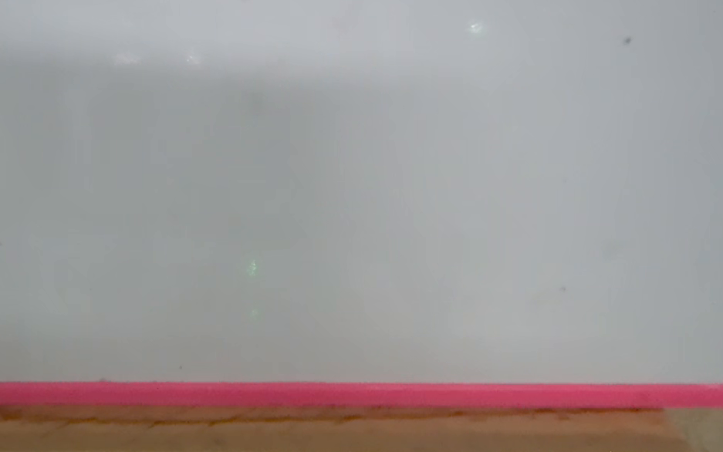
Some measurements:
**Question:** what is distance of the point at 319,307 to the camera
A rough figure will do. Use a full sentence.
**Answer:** Looking through the camera, the point at 319,307 is about 104 mm away.

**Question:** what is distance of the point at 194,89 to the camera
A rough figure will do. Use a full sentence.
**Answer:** Looking through the camera, the point at 194,89 is about 79 mm away.

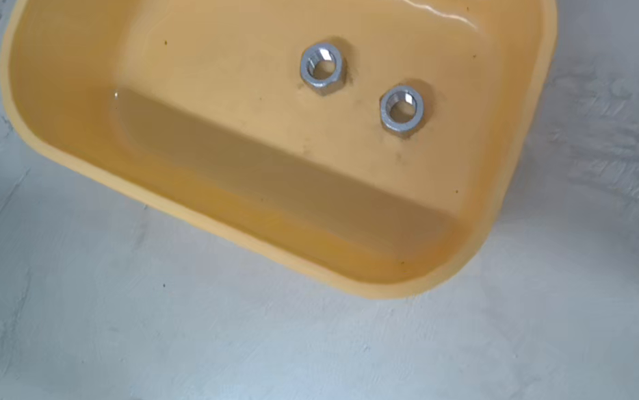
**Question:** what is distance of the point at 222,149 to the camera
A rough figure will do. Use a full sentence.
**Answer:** Looking through the camera, the point at 222,149 is about 283 mm away.

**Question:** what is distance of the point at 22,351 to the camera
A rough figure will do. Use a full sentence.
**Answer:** Looking through the camera, the point at 22,351 is about 305 mm away.

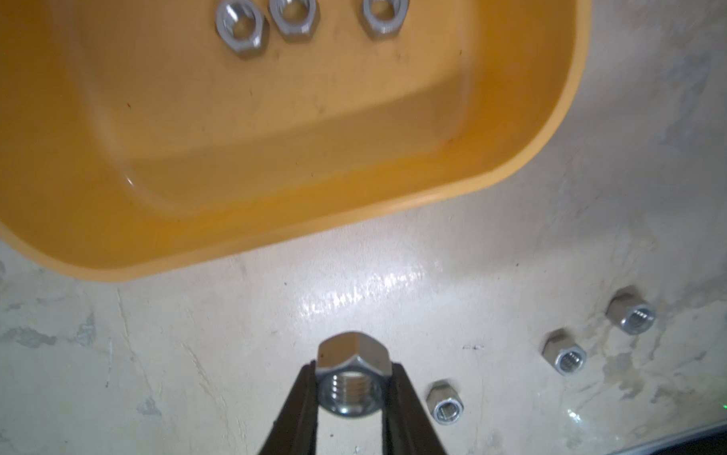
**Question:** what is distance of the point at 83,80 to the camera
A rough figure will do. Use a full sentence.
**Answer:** Looking through the camera, the point at 83,80 is about 136 mm away.

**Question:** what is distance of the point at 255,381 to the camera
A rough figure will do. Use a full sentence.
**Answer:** Looking through the camera, the point at 255,381 is about 196 mm away.

